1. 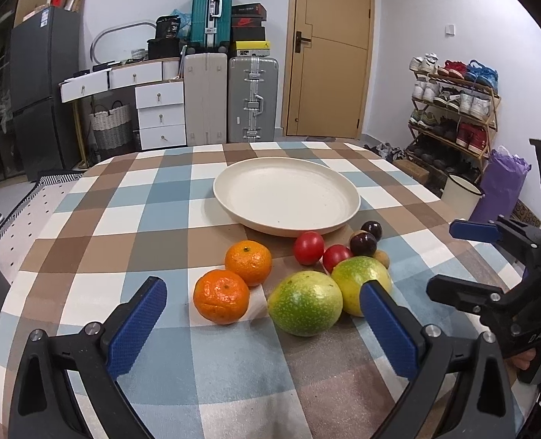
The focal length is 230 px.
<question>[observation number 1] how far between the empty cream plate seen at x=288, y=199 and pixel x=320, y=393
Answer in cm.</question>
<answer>Roughly 28.1 cm.</answer>
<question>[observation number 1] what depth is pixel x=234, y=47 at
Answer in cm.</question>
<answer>Roughly 139.6 cm.</answer>
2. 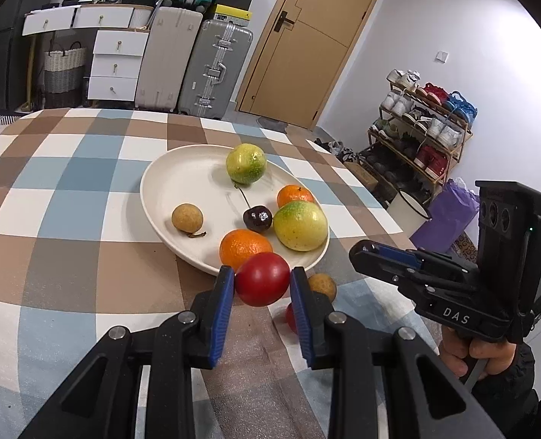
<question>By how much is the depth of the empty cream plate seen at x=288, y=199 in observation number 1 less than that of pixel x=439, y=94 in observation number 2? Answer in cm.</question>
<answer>81.2 cm.</answer>
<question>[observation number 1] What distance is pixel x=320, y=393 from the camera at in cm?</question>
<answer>Roughly 14.1 cm.</answer>
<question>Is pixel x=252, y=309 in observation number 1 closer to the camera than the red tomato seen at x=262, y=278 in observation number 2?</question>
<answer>No.</answer>
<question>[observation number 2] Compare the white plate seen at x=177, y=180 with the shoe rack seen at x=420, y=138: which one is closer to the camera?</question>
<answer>The white plate.</answer>
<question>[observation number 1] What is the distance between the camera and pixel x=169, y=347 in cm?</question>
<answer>Roughly 16.3 cm.</answer>
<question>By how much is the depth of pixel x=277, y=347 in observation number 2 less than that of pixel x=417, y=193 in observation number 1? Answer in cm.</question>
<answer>26.1 cm.</answer>
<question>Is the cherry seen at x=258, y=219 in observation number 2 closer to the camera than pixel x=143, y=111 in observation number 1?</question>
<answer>Yes.</answer>
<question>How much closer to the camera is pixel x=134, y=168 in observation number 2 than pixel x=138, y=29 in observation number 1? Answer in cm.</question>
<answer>102.7 cm.</answer>
